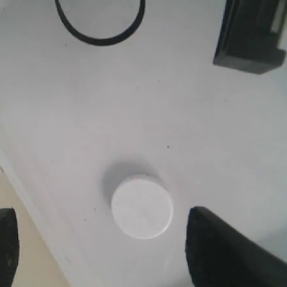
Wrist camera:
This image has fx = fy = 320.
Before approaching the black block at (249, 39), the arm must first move 1.9 in right and 2.7 in up.
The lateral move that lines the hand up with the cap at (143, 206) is 1.1 in right.
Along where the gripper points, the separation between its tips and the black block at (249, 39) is 0.5 in.
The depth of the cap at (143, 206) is 8.5 in.
